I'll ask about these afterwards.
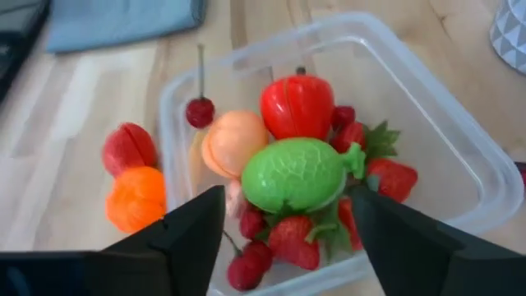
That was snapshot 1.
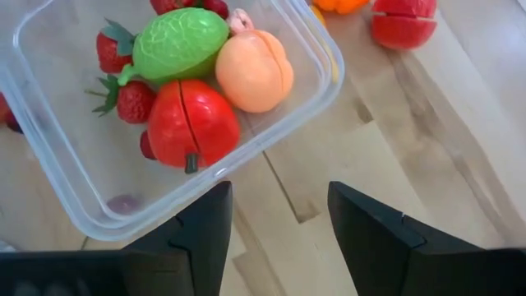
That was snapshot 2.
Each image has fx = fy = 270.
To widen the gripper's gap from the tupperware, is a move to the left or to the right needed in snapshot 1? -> Left
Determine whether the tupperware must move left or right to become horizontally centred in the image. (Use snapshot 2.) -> Right
